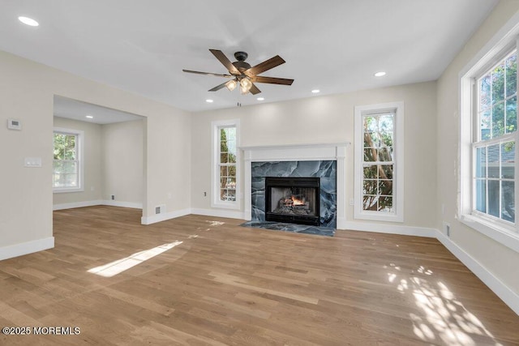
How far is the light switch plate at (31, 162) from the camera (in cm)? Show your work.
Edges: (24, 162), (41, 162)
True size ≈ 24.3 cm
Size in the image = 41 − 24 = 17 px
Focal length ≈ 230 px
Distance from the camera = focal length × true size / size in the image = 230 × 24.3 / 17 = 328.8 cm
